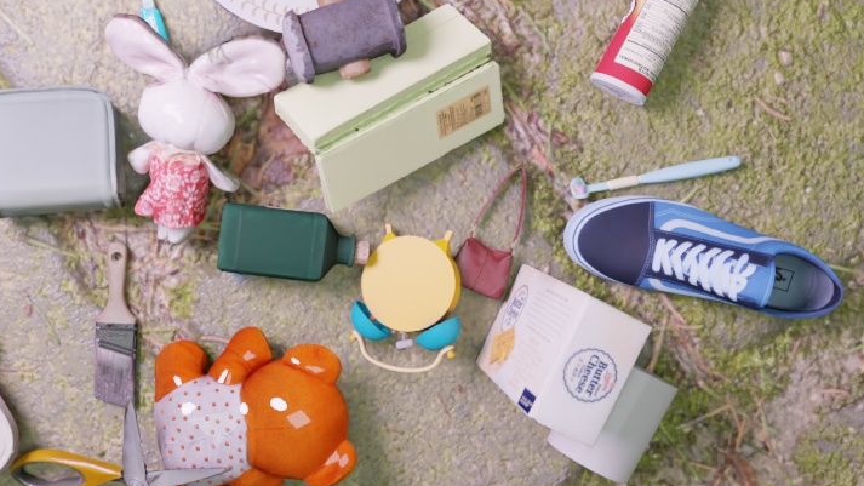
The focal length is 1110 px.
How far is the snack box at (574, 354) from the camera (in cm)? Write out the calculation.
Opposite edges: (493, 324), (622, 387)
Physical size across the view ≈ 11.9 cm
Size in the image = sqrt((622 - 493)^2 + (387 - 324)^2) = 144 px
Depth = focal length * physical size / size in the image = 1110 * 11.9 / 144 = 91.7 cm
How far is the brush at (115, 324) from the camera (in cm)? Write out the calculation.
Opposite edges: (118, 242), (115, 405)
Physical size across the view ≈ 14.8 cm
Size in the image = sqrt((118 - 115)^2 + (405 - 242)^2) = 163 px
Depth = focal length * physical size / size in the image = 1110 * 14.8 / 163 = 100.8 cm
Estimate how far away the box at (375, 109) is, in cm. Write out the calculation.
Opposite edges: (301, 142), (490, 41)
Physical size across the view ≈ 18.4 cm
Size in the image = sqrt((490 - 301)^2 + (142 - 41)^2) = 214 px
Depth = focal length * physical size / size in the image = 1110 * 18.4 / 214 = 95.4 cm
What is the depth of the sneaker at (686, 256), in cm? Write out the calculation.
Opposite edges: (564, 228), (843, 286)
Physical size across the view ≈ 24.9 cm
Size in the image = sqrt((843 - 564)^2 + (286 - 228)^2) = 285 px
Depth = focal length * physical size / size in the image = 1110 * 24.9 / 285 = 97.0 cm
